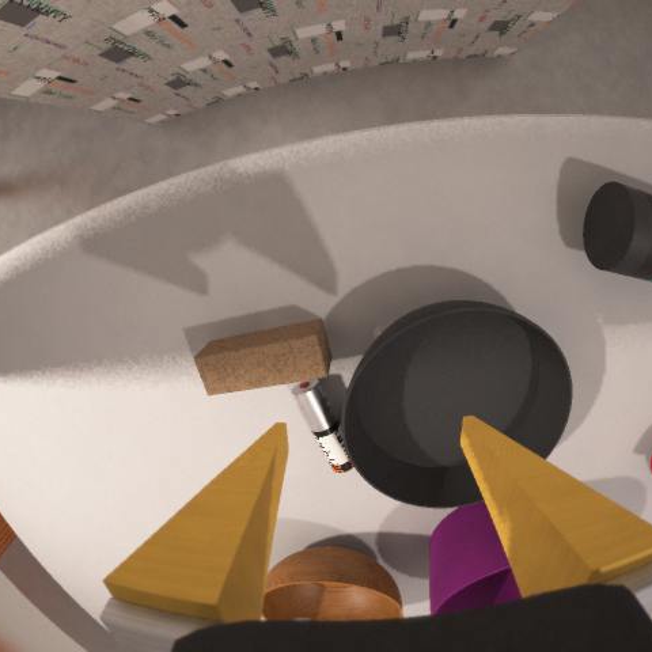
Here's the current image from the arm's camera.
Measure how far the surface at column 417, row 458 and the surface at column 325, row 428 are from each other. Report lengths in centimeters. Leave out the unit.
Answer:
7
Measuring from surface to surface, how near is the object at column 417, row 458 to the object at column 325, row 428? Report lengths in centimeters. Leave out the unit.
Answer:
1
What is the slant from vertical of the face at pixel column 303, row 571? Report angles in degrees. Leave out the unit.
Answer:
4
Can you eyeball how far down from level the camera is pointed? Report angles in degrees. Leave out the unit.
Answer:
69
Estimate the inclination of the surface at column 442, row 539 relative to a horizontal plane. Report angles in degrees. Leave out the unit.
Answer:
84
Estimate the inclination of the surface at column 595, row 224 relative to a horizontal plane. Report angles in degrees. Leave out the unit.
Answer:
90
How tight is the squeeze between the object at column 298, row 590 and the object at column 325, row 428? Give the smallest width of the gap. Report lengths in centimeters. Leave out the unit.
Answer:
8
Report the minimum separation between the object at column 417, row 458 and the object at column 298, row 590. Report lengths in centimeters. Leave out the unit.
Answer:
8
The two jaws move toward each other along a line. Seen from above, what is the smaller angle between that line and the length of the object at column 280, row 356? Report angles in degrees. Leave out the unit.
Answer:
11
